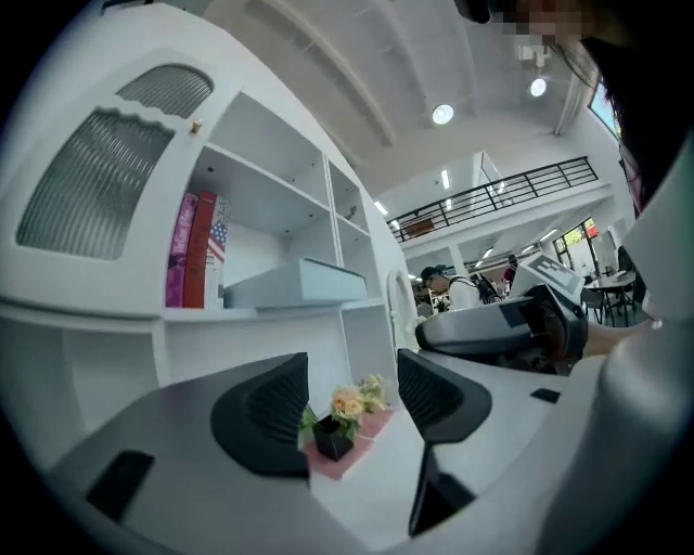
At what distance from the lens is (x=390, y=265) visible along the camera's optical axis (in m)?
1.79

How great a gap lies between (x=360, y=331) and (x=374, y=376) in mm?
284

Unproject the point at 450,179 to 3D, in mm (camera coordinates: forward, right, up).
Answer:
(4669, 3515, 3331)

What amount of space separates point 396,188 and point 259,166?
5.66 meters

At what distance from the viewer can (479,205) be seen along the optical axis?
138.15 inches

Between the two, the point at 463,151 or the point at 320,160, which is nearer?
the point at 320,160

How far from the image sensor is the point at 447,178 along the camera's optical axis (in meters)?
4.64

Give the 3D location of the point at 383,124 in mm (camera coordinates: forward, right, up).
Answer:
(3620, 971, 4309)

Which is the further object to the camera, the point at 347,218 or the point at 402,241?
the point at 402,241

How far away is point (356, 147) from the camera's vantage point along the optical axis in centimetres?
434.7

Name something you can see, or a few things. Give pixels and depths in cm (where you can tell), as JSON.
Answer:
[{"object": "flower pot", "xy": [332, 438]}, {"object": "shelf", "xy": [271, 313], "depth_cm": 27.4}, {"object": "pink mat", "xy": [375, 424], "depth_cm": 51.9}, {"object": "flat pale box", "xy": [299, 283], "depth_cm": 21.2}]

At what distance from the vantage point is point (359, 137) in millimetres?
3994

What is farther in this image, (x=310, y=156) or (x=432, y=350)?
(x=310, y=156)

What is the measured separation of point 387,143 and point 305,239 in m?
5.60

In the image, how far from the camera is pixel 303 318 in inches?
24.70

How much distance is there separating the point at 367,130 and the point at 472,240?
4.17m

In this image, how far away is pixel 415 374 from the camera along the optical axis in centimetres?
7.2

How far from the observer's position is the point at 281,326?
535 mm
